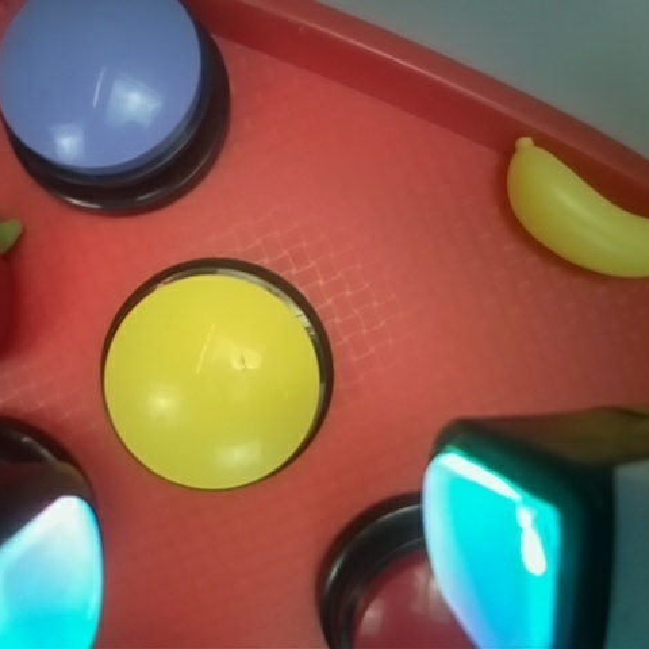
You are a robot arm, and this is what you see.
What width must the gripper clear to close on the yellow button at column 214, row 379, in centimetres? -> I'd put it at 6.9 centimetres.
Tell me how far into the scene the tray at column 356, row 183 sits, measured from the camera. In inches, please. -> Somewhere near 7.0 inches.
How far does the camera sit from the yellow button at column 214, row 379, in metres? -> Roughly 0.139 metres from the viewpoint.
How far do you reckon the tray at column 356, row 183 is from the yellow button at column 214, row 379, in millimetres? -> Best guess: 98 millimetres.
